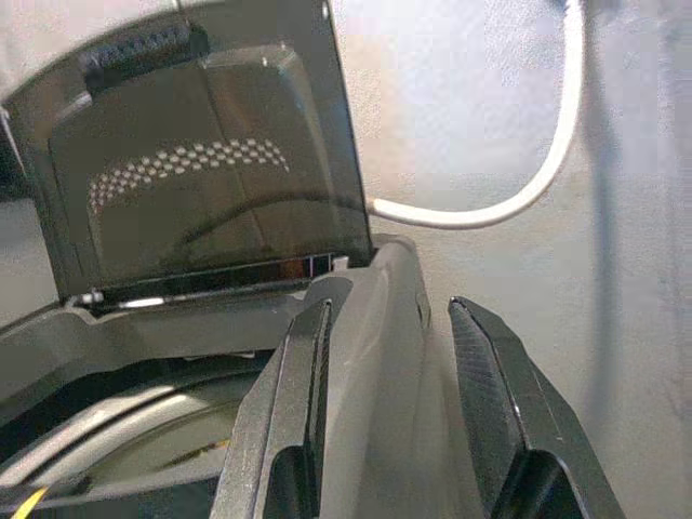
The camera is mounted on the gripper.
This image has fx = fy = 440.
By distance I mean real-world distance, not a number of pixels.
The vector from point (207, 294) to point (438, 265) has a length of 30cm.
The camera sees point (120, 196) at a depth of 50cm.
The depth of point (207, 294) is 49cm.
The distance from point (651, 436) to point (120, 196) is 72cm.
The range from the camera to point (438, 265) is 59cm.
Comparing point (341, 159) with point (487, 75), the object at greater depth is point (487, 75).
